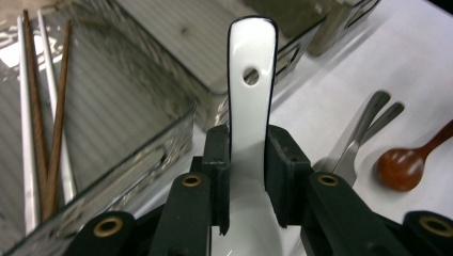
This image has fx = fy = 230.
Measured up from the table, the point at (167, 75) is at 74 millimetres.
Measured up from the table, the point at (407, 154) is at 16 millimetres.
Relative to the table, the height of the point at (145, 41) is 73 millimetres.
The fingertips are 112 millimetres off the table.
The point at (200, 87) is 75 millimetres above the table.
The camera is 216 millimetres above the table.
